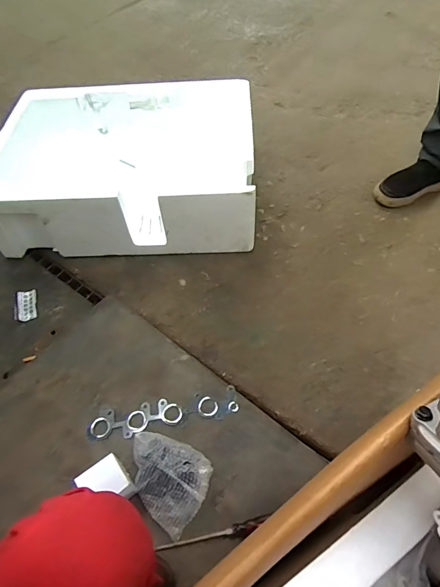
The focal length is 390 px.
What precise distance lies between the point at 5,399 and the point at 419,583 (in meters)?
0.81

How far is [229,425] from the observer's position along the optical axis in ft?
2.58

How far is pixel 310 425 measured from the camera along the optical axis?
79.8 cm

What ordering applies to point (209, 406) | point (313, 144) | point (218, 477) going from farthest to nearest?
1. point (313, 144)
2. point (209, 406)
3. point (218, 477)

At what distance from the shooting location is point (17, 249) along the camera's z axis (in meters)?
1.09

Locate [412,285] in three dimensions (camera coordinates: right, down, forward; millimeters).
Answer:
(492, -20, 984)

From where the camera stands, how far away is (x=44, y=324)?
985 mm

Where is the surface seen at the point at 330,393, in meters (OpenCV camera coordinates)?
(0.239, 0.215, 0.831)

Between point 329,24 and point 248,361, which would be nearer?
point 248,361

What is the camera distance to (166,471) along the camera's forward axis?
680mm

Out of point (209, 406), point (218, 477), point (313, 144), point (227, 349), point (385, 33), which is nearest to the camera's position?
point (218, 477)

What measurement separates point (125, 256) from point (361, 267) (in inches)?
26.05

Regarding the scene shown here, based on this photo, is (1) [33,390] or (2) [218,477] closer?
(2) [218,477]

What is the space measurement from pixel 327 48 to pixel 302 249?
50.05 inches

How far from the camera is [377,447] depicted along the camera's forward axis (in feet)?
1.06

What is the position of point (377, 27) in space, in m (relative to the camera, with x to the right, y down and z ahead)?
(0.757, -1.278, 1.850)

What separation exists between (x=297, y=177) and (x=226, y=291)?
52.4 centimetres

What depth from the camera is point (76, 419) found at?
82.6cm

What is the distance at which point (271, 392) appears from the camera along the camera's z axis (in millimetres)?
852

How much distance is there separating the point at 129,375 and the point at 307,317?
44.7cm

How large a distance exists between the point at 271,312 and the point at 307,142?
2.545ft

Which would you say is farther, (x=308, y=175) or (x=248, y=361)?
(x=308, y=175)

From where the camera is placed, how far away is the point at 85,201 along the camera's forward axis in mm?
1028
